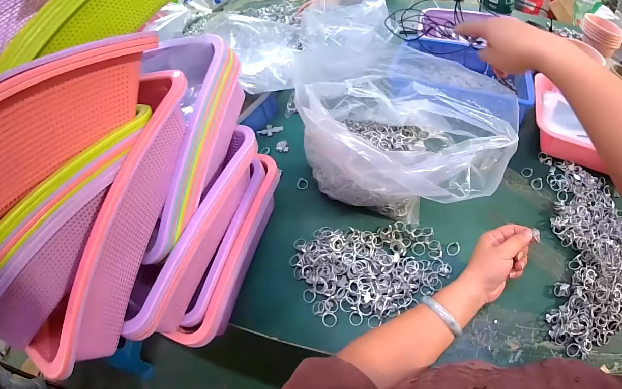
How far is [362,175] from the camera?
1.141ft

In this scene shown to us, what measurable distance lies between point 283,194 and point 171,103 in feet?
1.057

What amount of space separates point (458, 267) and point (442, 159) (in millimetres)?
168

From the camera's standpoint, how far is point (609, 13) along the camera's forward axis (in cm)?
95.1

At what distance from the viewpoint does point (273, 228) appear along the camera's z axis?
20.07 inches

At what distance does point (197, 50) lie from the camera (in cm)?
31.8

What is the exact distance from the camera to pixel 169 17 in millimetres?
860

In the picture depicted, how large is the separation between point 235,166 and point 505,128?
0.338 metres

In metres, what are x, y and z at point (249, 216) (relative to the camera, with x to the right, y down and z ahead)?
(-0.085, 0.029, 0.418)

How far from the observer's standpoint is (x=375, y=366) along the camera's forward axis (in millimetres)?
300

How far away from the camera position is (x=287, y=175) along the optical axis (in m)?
0.577

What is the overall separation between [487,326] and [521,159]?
31.5 centimetres

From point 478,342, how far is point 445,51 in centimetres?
61.5

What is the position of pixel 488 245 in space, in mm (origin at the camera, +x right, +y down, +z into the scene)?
(210, 62, 325)

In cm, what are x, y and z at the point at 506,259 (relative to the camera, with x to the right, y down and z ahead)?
(22.2, 7.6, 30.3)

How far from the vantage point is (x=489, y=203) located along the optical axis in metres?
0.451

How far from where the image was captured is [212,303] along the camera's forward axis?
355 mm
